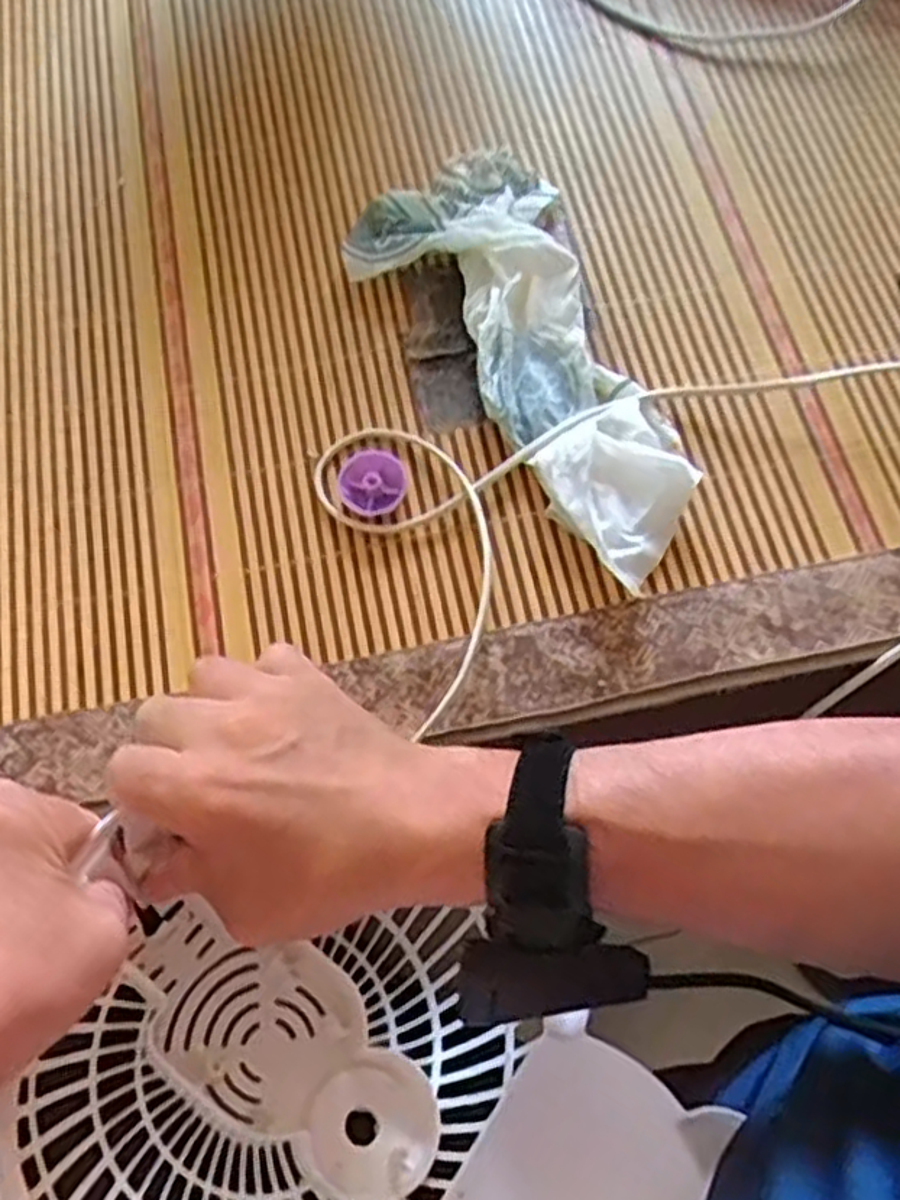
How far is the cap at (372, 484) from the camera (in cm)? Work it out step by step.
Edge pixels: (371, 447), (371, 520)
True size: about 3.8 cm
Size in the image = 520 - 447 = 73 px
Focal length: about 920 px
Depth = focal length * true size / size in the image = 920 * 3.8 / 73 = 47.9 cm
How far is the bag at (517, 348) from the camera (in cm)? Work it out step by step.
Edge pixels: (375, 198), (671, 541)
True size: about 24.2 cm
Size in the image = sqrt((671 - 375)^2 + (541 - 198)^2) = 453 px
Depth = focal length * true size / size in the image = 920 * 24.2 / 453 = 49.1 cm
